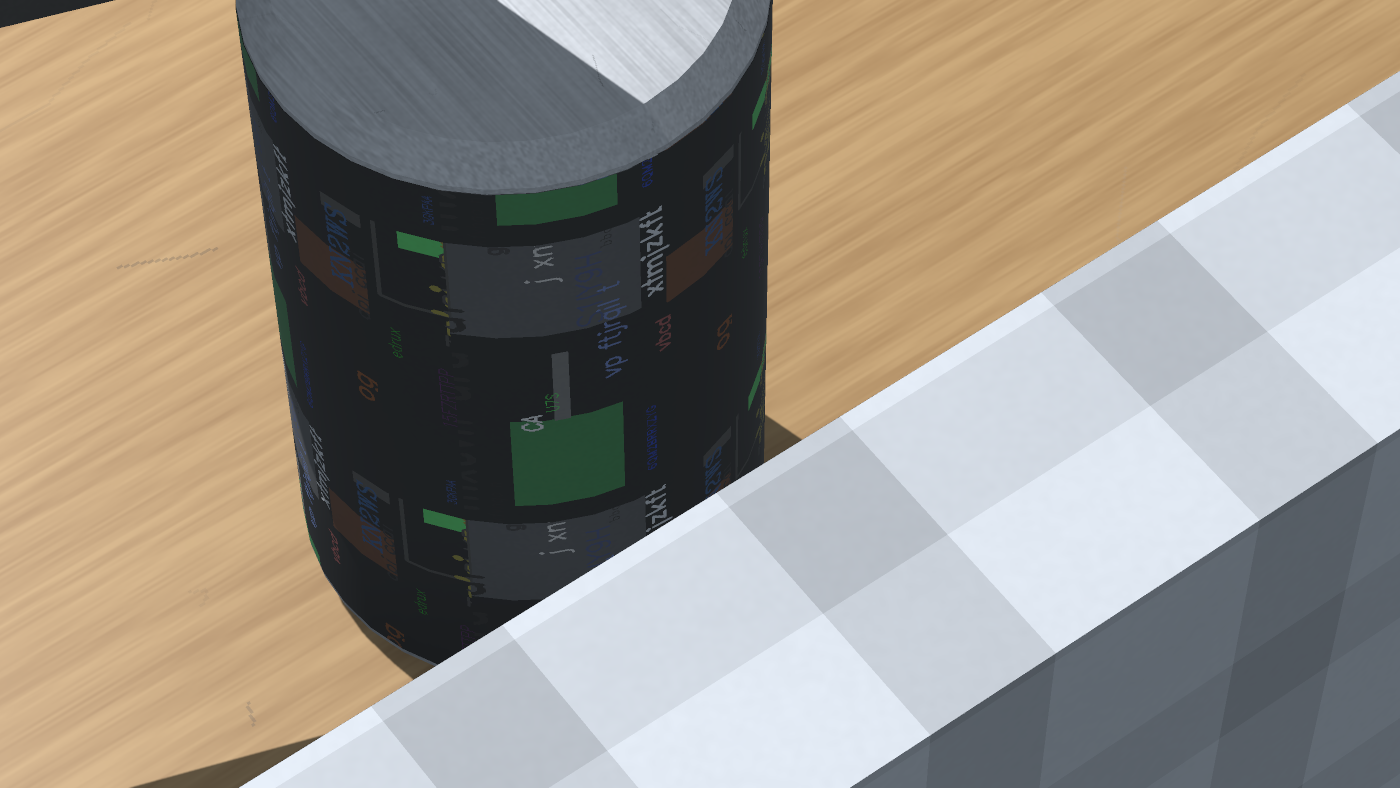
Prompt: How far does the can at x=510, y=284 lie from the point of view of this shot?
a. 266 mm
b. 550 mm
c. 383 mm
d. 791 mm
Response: b

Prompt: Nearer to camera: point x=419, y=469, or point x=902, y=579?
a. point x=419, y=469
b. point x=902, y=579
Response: b

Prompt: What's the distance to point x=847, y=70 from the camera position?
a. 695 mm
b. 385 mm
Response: a

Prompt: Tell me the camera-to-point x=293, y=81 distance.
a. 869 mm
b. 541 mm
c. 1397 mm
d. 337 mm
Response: b

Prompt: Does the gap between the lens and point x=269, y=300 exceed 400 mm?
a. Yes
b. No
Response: a

